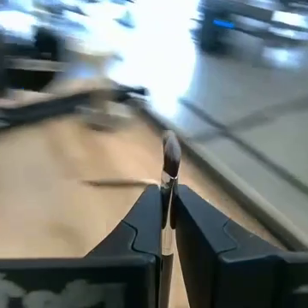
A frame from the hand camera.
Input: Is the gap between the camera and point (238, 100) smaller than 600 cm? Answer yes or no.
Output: Yes
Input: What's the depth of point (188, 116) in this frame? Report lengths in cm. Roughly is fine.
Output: I'd say 225 cm.
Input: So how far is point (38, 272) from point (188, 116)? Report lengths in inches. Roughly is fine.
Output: ~89 in
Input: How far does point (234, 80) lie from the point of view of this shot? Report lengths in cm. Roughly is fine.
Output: Approximately 282 cm.
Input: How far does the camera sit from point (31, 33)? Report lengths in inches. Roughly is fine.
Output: The camera is 10 in from point (31, 33).
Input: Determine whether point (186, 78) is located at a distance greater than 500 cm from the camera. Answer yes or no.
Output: No
